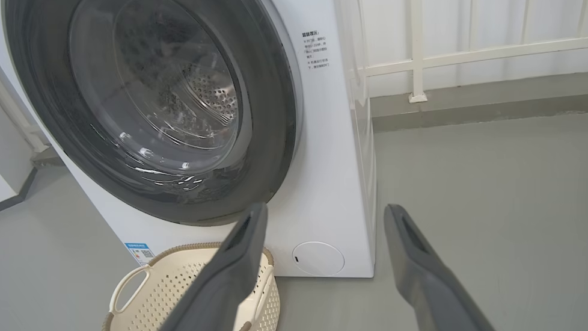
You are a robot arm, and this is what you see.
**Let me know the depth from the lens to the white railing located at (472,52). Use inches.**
Its depth is about 41.5 in.

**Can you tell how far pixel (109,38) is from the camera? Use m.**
That's 0.481 m.

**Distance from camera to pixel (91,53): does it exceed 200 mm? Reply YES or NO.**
YES

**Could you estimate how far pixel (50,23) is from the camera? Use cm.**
Estimated at 43.8 cm.

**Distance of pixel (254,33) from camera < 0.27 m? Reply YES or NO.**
NO

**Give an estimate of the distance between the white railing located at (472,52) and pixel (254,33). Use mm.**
I get 1054 mm.

